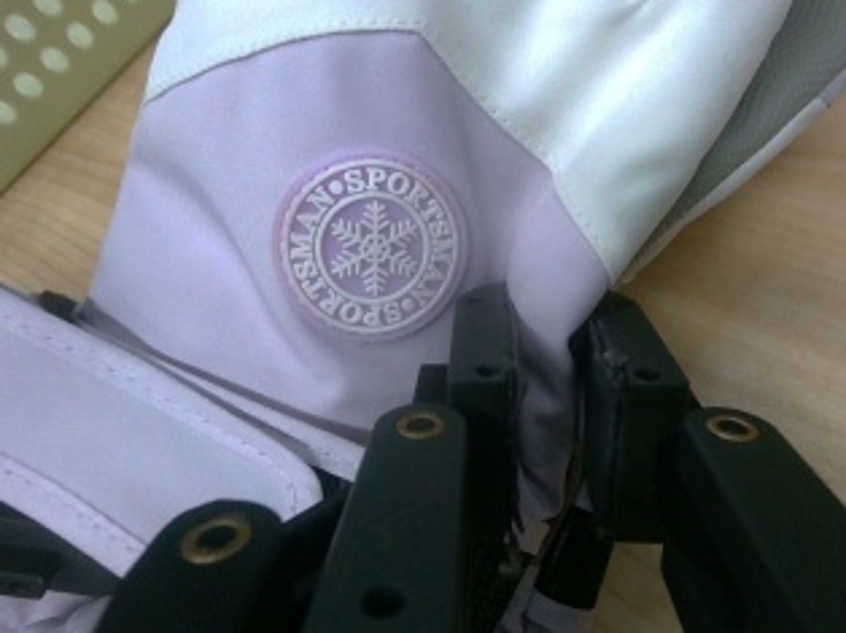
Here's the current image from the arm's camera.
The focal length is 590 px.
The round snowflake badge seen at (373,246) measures 27 millimetres across.
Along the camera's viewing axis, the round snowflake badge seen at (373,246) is 90 millimetres out.
